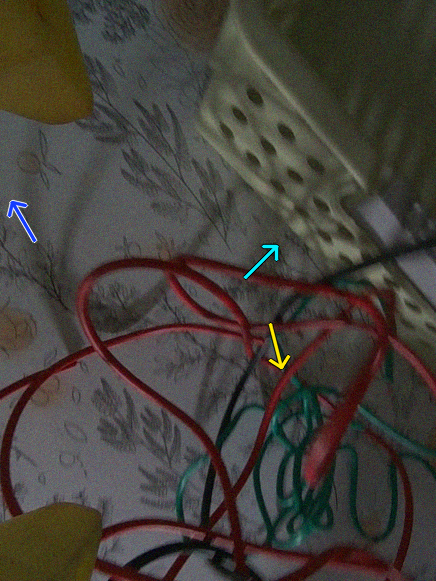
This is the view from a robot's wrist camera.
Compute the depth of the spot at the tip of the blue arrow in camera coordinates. 16 cm
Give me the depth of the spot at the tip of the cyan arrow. 19 cm
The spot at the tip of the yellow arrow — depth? 19 cm
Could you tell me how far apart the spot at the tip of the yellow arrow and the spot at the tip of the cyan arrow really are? 6 cm
